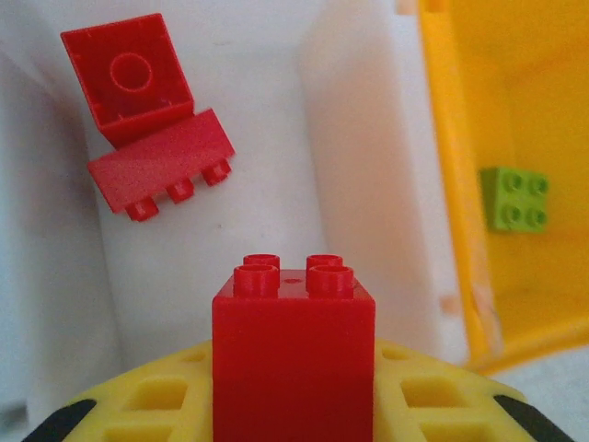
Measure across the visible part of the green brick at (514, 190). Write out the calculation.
Real size ≈ 3.2 cm
Opposite edges: (514, 168), (514, 231)
Apparent size = 231 − 168 = 63 px
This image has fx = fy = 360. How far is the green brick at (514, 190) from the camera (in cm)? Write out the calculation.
Depth = focal length × real size ÷ apparent size = 360 × 3.2 ÷ 63 = 18.3 cm
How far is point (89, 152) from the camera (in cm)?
14.8
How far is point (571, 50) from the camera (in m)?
0.16
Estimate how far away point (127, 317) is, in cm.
15.1
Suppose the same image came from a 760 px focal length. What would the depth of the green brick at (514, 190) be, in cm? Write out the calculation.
Depth = focal length × real size ÷ apparent size = 760 × 3.2 ÷ 63 = 38.6 cm
